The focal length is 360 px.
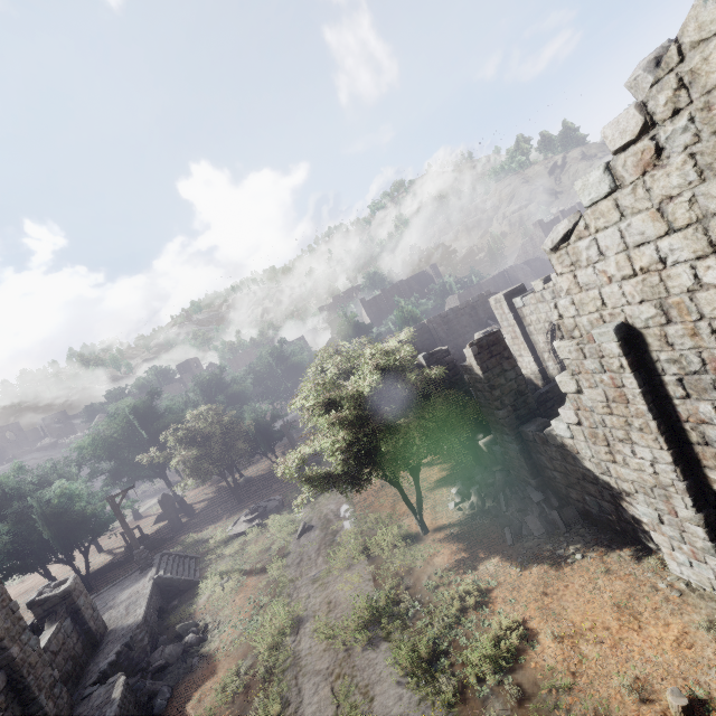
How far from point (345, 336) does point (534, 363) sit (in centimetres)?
2803

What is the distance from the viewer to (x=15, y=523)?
81.4 feet

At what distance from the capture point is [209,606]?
54.7 ft

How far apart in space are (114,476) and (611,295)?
1729 inches

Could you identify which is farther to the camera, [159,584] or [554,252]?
[159,584]

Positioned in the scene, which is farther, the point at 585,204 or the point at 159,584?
the point at 159,584

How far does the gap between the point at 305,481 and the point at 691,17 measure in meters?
13.5

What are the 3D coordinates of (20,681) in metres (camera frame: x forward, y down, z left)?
(10.36, 9.37, 9.76)

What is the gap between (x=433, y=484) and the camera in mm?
17719

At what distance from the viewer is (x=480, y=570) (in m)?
11.0

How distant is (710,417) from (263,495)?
99.4 feet

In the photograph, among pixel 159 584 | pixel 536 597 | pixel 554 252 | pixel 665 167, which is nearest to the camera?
pixel 665 167

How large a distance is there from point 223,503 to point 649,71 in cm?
3736

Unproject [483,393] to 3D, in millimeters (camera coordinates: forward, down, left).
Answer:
(12414, 1222, -4364)

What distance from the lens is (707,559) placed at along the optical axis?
7090mm

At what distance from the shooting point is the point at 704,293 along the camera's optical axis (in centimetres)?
530

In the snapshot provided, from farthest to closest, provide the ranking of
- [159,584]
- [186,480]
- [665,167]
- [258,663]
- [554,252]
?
[186,480] → [159,584] → [258,663] → [554,252] → [665,167]

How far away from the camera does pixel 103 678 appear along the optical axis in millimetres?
12812

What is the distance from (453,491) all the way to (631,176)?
45.4 ft

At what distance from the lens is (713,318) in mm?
5355

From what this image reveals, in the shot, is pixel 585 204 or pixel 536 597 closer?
pixel 585 204

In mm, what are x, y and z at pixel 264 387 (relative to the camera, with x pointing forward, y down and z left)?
(55594, 4604, 14506)

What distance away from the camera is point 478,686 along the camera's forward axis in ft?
25.4
